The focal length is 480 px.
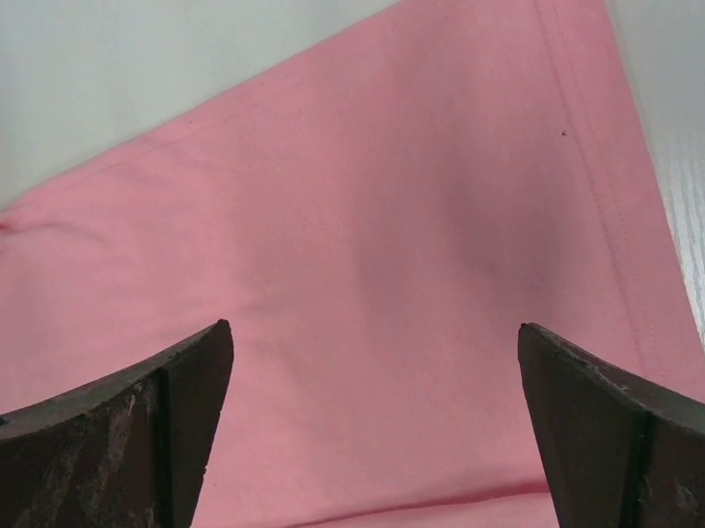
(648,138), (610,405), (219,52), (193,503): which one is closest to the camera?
(610,405)

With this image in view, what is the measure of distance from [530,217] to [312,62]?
0.124 m

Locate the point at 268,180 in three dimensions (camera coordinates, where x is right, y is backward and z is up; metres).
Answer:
(-0.041, -0.241, 0.041)

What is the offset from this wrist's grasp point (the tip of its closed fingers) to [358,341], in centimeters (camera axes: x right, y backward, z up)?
(-0.4, -8.1, -1.6)

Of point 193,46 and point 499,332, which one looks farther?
point 193,46

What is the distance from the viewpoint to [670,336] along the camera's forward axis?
178 millimetres

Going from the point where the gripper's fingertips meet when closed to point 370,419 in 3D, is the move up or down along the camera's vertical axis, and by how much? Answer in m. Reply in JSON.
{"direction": "down", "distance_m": 0.055}

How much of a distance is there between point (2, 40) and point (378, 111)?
0.248 m

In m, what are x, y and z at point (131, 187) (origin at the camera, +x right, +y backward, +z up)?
(-0.123, -0.275, 0.043)

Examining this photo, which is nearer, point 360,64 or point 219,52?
point 360,64

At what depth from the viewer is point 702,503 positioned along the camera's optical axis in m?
0.061

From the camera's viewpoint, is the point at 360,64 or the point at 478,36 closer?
the point at 478,36

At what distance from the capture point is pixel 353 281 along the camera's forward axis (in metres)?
0.228

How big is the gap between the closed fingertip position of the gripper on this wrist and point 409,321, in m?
0.073

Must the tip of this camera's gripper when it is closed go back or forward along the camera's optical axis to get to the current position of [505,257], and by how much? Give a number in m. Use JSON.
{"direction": "forward", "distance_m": 0.051}

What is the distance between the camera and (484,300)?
20.5 centimetres

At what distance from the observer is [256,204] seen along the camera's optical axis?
0.244 meters

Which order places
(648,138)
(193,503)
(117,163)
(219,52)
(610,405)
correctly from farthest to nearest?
(117,163), (219,52), (648,138), (193,503), (610,405)

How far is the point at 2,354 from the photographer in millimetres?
331

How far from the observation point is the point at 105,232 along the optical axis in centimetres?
28.6

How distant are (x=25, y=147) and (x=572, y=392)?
0.334m

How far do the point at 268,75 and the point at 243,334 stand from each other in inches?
5.19

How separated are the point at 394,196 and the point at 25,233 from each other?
0.243 meters

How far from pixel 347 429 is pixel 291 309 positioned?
0.066 meters

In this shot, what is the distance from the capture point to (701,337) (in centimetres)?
17.4

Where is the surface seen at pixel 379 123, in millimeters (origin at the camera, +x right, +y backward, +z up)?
(13, -215, 63)

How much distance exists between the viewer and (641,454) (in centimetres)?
7.6
